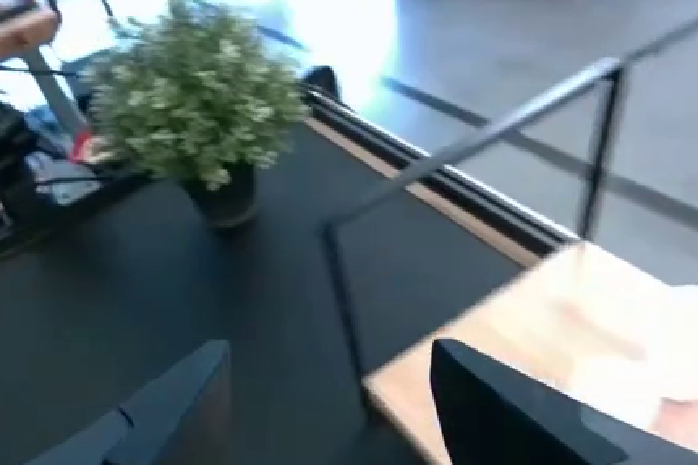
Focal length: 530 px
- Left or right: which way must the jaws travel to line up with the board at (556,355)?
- Right
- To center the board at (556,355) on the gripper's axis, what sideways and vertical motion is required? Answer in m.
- 0.148 m right, 0.099 m down
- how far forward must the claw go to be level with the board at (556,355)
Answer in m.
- About 0.188 m
